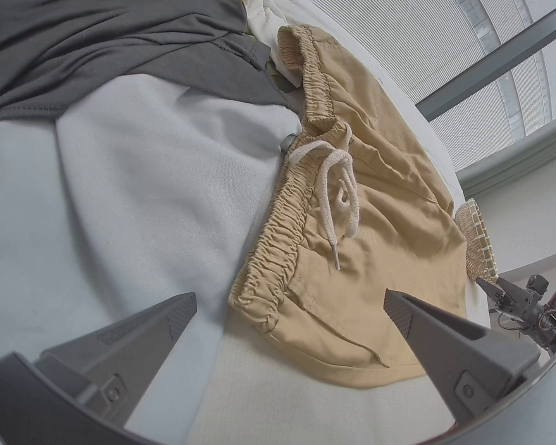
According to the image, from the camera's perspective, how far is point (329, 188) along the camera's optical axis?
0.15 meters

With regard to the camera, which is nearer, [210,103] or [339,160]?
[210,103]

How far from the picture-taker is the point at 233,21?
122 mm

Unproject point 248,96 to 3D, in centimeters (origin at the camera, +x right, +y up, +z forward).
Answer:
(-2.2, 8.9, 12.5)

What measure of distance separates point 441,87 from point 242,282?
164.2cm

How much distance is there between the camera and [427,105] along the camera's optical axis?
1.01 m

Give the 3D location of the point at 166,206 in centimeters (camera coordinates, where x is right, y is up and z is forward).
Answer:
(-5.3, 0.7, 8.8)

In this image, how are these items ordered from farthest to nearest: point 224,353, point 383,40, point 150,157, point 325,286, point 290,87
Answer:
point 383,40 → point 290,87 → point 325,286 → point 224,353 → point 150,157

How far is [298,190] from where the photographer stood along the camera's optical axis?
14.7 centimetres

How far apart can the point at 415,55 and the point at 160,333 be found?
151.2 cm

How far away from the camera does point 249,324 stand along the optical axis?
0.12 metres

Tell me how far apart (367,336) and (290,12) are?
60.6 cm

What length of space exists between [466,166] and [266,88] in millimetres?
2030

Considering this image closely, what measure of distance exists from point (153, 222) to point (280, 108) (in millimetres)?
121

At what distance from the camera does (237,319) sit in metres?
0.11

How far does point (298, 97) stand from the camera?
212 mm

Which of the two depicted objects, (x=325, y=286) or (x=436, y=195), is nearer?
(x=325, y=286)

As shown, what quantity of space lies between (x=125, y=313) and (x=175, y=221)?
48mm

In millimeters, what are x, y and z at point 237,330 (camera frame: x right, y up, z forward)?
(-23, -63, 110)

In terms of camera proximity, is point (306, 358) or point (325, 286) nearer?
point (306, 358)

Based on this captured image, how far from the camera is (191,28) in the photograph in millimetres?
94

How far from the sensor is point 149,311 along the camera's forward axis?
6.8 centimetres

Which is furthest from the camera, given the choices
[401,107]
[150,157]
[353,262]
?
[401,107]
